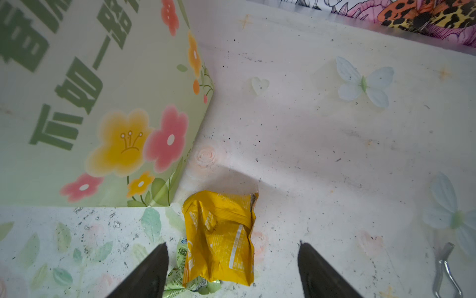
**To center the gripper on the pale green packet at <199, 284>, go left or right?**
left

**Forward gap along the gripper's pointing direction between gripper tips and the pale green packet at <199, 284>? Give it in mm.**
69 millimetres

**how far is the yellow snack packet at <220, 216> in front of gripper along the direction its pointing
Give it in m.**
0.089 metres

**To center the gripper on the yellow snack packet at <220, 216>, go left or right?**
left

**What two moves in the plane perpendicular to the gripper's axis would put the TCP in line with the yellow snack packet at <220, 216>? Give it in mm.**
left: 13 millimetres / down: 62 millimetres

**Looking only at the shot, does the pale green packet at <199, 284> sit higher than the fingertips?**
no

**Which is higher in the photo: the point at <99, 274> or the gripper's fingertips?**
the gripper's fingertips

